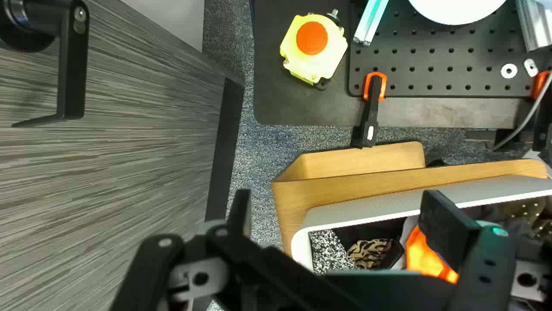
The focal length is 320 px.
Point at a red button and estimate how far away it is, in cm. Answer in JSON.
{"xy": [312, 47], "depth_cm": 45.5}
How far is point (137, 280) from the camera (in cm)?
8.9
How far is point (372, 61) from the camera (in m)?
0.466
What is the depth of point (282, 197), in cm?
60.1
